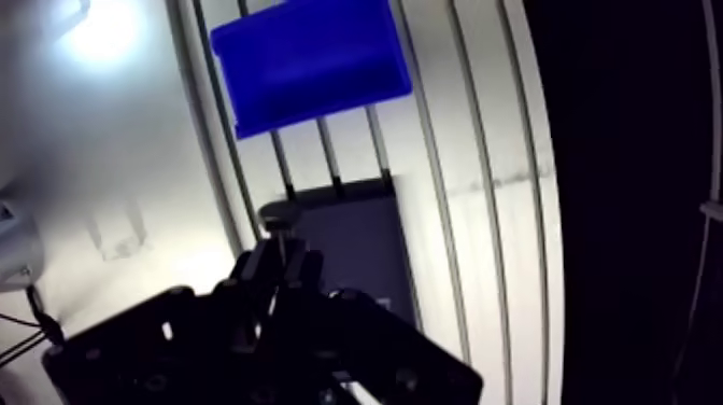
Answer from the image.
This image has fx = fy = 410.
Query: the camera and the spot at (99, 204) more than 1 m apart? Answer yes or no.
Result: No
Query: Find the depth of the spot at (680, 67). Report lengths in m.
Result: 1.065 m
Query: Say the depth of the spot at (193, 237). Report lengths in m.
Result: 0.438 m
Query: Is the spot at (448, 144) nearer than 0.9 m to the camera or not? Answer yes or no.
Result: Yes
Query: depth of the spot at (525, 73)
Report lengths in m.
Result: 0.364 m
Query: I want to know how far the spot at (323, 223) is from the camera. Report lengths in m.
Result: 0.415 m
Query: Estimate depth: the spot at (512, 246). Report lengths in m.
Result: 0.416 m
Query: Could you work out the distance between the spot at (512, 246) and the spot at (680, 67)? Report lengths in m.
Result: 1.305 m
